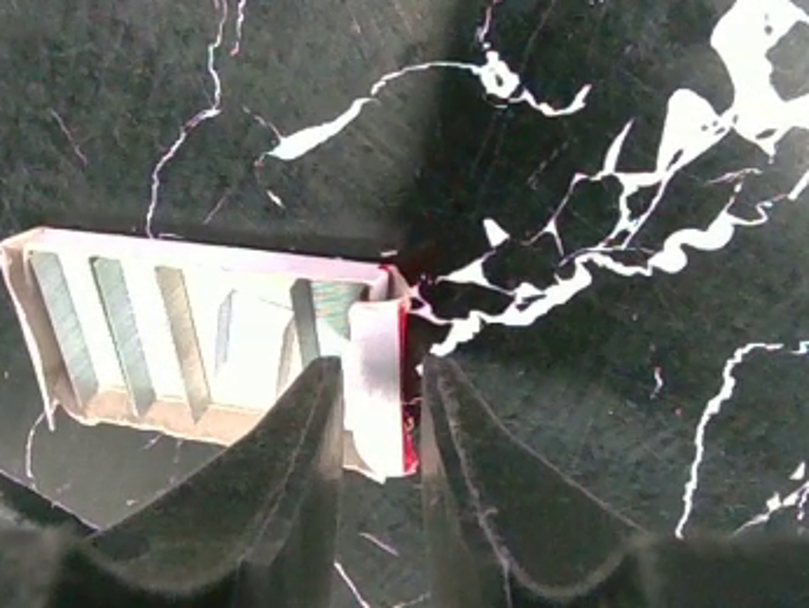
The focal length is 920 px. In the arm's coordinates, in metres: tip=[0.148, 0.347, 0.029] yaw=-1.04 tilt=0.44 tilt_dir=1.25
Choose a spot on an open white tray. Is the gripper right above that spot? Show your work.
Open white tray: pixel (190, 342)
Spot straight below the gripper: (384, 371)
Gap right in the image: about -0.041 m
Gap up in the image: about -0.008 m, ignoring height (the point only appears above the landing spot because of the viewpoint)
Image right, in the arm's axes = (cos(yaw), sin(yaw)) = (cos(-1.04), sin(-1.04)) = (0.506, -0.862)
Image up, in the arm's axes = (-sin(yaw), cos(yaw)) = (0.862, 0.506)
Move = gap right * image right + gap up * image up = -0.041 * (0.506, -0.862) + (-0.008) * (0.862, 0.506) = (-0.028, 0.031) m
Goal = tip + move = (0.148, 0.347) + (-0.028, 0.031) = (0.120, 0.378) m
Distance to move = sqrt((-0.028)^2 + 0.031^2) = 0.042 m
Lined up (within 0.02 m)? 0.042 >= 0.02, so no
